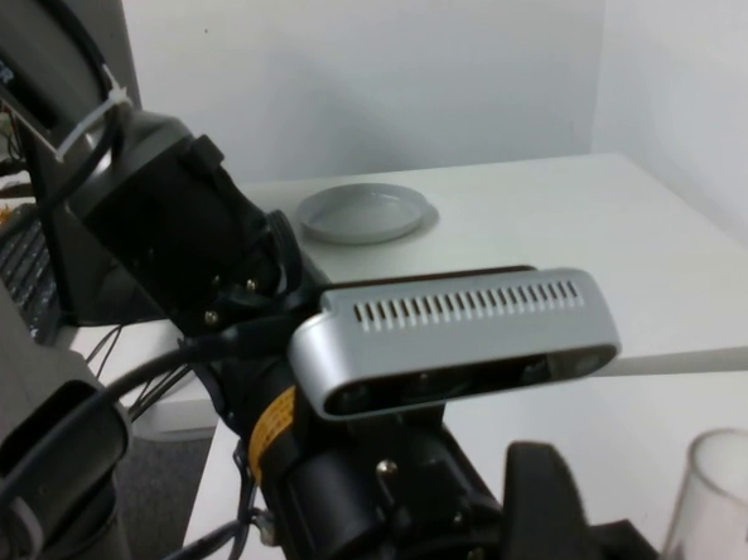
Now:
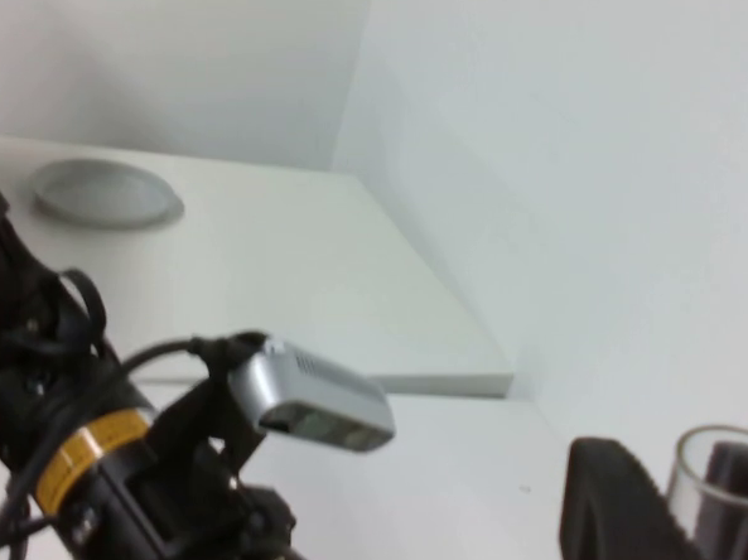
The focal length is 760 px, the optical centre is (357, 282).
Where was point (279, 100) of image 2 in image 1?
[525, 94]
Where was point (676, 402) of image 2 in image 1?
out of view
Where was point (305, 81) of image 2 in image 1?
[550, 68]
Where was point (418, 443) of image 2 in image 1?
[735, 421]
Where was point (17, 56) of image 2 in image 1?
[277, 109]
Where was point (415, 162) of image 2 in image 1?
[687, 117]
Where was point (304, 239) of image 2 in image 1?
[568, 222]
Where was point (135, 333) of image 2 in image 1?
hidden
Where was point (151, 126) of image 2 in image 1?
[403, 149]
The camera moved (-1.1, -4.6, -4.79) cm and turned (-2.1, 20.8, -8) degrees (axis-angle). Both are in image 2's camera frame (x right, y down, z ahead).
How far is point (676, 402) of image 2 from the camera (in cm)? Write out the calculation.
Match in image 1: out of view, so can't triangulate
Depth ≈ 70.8 cm
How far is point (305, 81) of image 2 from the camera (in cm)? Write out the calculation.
Match in image 1: (550, 68)
Lens distortion: small
Corrected for the turn = (550, 68) rotated by (2.1, -20.8, 8) degrees = (300, 54)
Disparity in y = 54 − 81 = -27 px
Pixels from centre = 54 − 282 = -228 px
Depth = (focal length × move down − pixels from centre × move ahead) ÷ disparity = (760 × (-4.6) − (-228) × (-4.79)) ÷ (-27) = (-3496 − 1092.12) ÷ (-27) = -4588.12 ÷ (-27) = 169.9 cm
